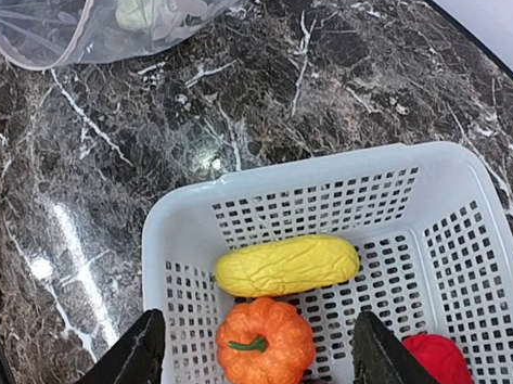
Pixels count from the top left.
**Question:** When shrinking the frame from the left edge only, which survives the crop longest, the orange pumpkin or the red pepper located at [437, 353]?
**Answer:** the red pepper

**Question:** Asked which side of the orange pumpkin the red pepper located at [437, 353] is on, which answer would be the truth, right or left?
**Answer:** right

